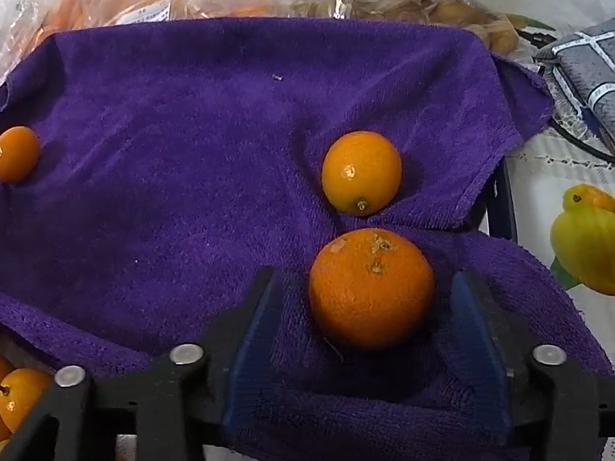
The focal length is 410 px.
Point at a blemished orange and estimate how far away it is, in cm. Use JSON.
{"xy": [368, 281], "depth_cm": 11.9}
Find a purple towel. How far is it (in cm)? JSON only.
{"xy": [188, 138], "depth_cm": 20.5}
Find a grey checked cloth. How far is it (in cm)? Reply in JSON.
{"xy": [611, 72], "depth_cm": 19.7}
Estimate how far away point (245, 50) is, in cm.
24.0
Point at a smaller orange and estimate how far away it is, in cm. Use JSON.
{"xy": [15, 153], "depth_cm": 16.9}
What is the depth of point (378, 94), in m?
0.21
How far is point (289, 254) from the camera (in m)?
0.15
